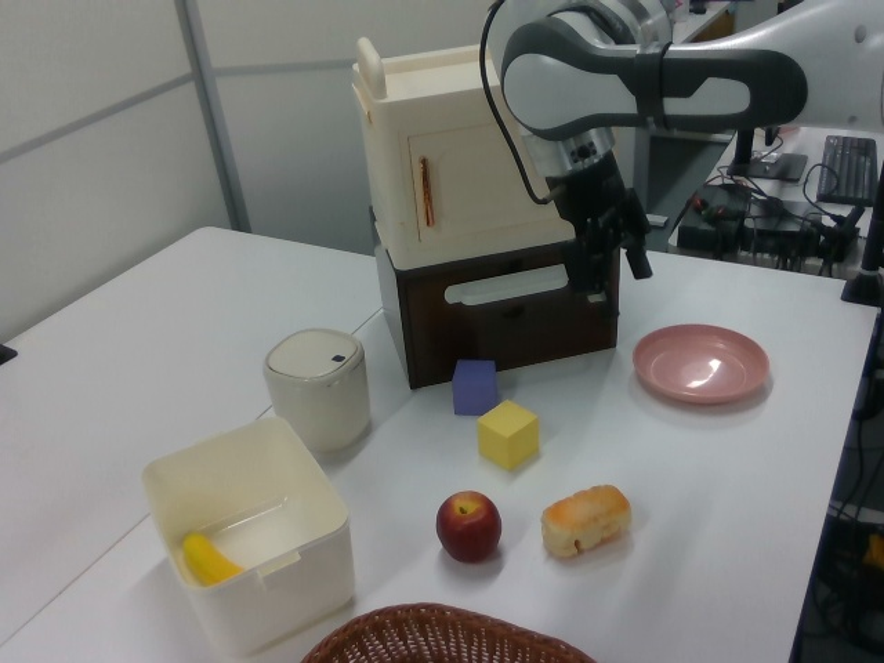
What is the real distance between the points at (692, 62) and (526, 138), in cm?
25.3
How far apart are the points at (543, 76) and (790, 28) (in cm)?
19.2
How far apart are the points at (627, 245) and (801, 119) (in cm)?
34.2
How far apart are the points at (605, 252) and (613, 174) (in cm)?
8.1
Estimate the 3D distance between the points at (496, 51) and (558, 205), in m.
0.172
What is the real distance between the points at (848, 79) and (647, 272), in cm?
38.8
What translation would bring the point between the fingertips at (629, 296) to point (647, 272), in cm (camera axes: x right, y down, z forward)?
2.6, -2.8, 2.2
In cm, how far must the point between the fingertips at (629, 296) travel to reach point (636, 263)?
4.8
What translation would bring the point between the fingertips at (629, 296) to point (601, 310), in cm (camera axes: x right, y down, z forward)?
-3.9, 1.7, -3.9
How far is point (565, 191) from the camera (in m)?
0.881
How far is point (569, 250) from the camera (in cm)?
87.8
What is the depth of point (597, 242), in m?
0.894
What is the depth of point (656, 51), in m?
0.662
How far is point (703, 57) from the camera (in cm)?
63.8
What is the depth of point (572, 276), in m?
0.889
